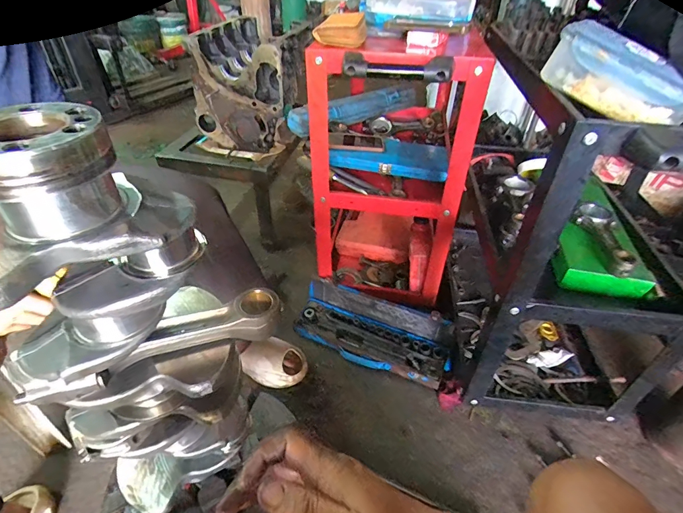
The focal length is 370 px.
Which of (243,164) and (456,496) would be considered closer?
(456,496)

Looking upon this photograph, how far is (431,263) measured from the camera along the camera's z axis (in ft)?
3.331

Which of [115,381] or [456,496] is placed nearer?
[115,381]

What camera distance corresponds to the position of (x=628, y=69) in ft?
1.503

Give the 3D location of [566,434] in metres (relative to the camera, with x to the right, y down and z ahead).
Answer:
(0.524, 0.413, 0.872)

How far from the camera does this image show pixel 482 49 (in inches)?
33.05

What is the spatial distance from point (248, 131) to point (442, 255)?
73.5cm

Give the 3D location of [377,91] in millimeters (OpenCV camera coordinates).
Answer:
(124, -568, 1288)

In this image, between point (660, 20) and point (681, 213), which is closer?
point (660, 20)

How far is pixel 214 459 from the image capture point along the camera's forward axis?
472mm

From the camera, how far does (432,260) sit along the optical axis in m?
1.010

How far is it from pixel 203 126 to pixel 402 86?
69.3 centimetres

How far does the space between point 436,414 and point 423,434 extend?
58 millimetres

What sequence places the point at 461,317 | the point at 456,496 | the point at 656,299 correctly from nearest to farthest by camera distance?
1. the point at 656,299
2. the point at 456,496
3. the point at 461,317

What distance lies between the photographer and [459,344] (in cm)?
96.5

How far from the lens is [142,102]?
2.400 metres

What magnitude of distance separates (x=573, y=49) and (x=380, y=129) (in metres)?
0.771

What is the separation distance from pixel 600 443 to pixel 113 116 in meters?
2.819

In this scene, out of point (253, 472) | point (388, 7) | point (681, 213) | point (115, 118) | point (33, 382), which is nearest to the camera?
point (253, 472)

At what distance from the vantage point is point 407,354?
39.25 inches

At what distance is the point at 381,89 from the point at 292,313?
0.819 meters

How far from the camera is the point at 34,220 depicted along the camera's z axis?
8.85 inches

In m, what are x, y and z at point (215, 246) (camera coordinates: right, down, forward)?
(-0.261, -0.020, 0.777)
